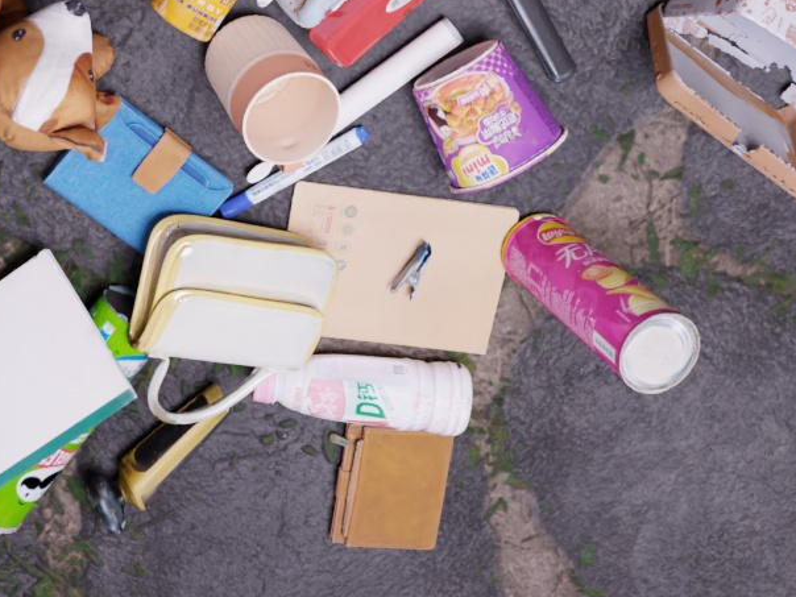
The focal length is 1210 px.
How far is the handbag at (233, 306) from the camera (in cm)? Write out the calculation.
Opposite edges: (191, 214), (191, 424)
Physical span parallel to the image plane ≈ 17.9 cm
Apparent span = 424 - 214 = 210 px
Depth = focal length · physical span / apparent span = 1210 · 17.9 / 210 = 103.1 cm
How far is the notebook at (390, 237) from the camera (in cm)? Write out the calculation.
Opposite edges: (287, 228), (501, 255)
Physical span parallel to the image plane ≈ 19.7 cm
Apparent span = √((501 - 287)² + (255 - 228)²) = 216 px
Depth = focal length · physical span / apparent span = 1210 · 19.7 / 216 = 110.4 cm
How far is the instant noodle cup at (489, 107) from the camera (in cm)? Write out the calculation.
Opposite edges: (453, 55), (518, 175)
Physical span parallel to the image plane ≈ 11.5 cm
Apparent span = √((518 - 453)² + (175 - 55)²) = 136 px
Depth = focal length · physical span / apparent span = 1210 · 11.5 / 136 = 102.3 cm
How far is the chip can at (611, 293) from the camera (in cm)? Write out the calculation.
Opposite edges: (508, 233), (688, 375)
Physical span parallel to the image plane ≈ 19.3 cm
Apparent span = √((688 - 508)² + (375 - 233)²) = 229 px
Depth = focal length · physical span / apparent span = 1210 · 19.3 / 229 = 102.0 cm
